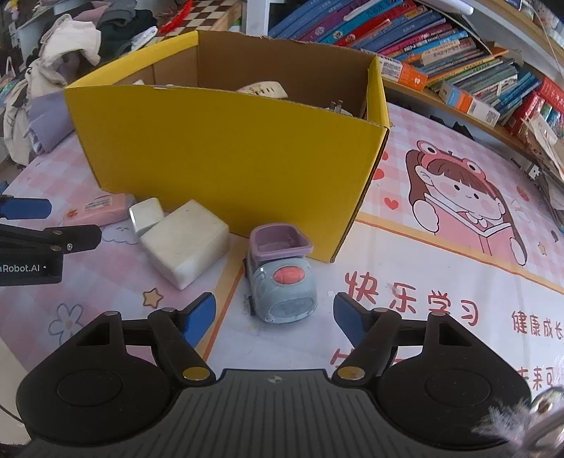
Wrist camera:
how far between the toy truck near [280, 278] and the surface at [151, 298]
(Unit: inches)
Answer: 3.8
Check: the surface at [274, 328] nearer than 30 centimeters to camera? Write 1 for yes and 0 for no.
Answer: 1
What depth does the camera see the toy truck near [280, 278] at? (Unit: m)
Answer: 0.145
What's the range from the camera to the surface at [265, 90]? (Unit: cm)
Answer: 21.5
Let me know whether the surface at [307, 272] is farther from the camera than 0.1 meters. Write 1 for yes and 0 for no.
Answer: 1
